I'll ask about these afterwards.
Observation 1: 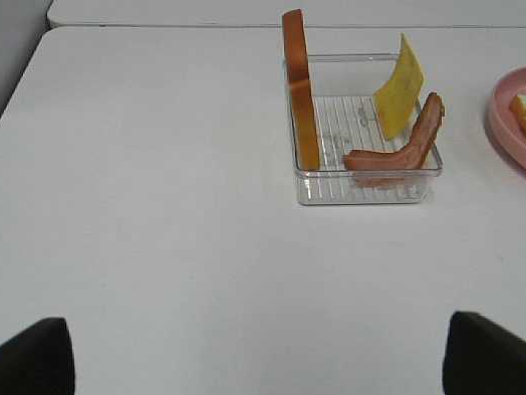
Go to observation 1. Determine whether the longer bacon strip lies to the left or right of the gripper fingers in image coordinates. Right.
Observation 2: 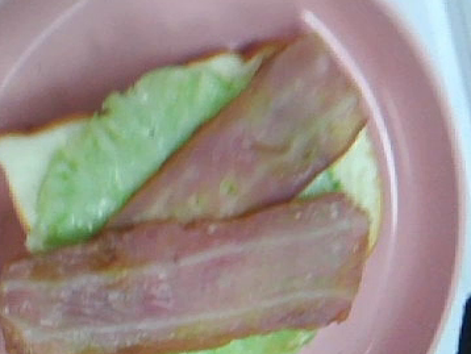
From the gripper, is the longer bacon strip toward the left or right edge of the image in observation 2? Left.
